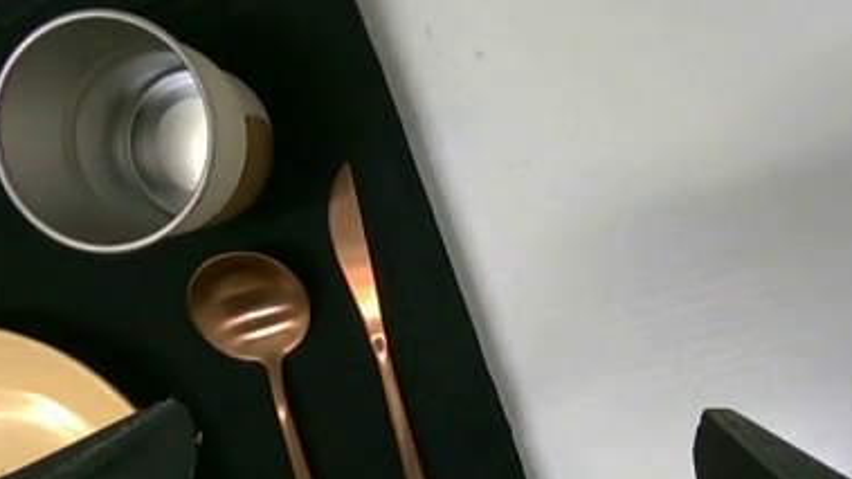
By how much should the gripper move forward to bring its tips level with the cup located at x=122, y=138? 20.1 cm from the fingertips.
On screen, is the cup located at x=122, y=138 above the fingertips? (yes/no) Yes.
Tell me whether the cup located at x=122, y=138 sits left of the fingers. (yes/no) yes
